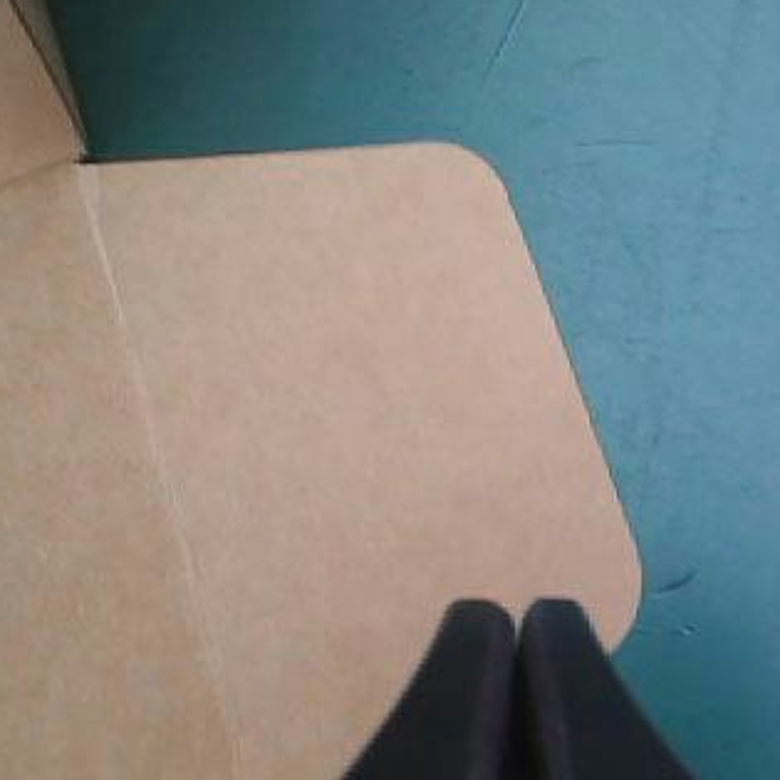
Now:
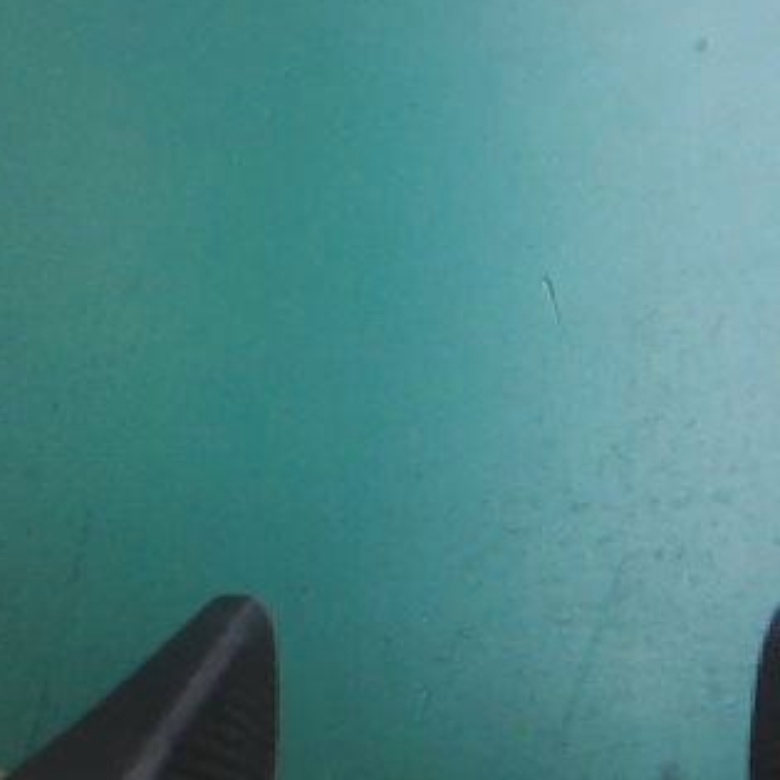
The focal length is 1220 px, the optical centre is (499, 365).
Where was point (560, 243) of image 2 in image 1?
out of view
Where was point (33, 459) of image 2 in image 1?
out of view
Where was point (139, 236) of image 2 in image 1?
out of view
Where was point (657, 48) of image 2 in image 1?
out of view
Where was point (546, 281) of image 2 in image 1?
out of view
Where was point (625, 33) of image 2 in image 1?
out of view
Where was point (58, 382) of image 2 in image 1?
out of view
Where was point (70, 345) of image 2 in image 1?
out of view
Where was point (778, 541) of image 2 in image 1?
out of view
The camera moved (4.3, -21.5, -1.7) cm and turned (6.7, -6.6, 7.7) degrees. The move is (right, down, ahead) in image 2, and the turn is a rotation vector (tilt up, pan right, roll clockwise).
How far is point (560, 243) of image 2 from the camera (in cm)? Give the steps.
Same point in image 1: out of view, so can't triangulate
Depth ≈ 37.7 cm
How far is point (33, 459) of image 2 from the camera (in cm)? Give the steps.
Same point in image 1: out of view, so can't triangulate
Depth ≈ 40.7 cm
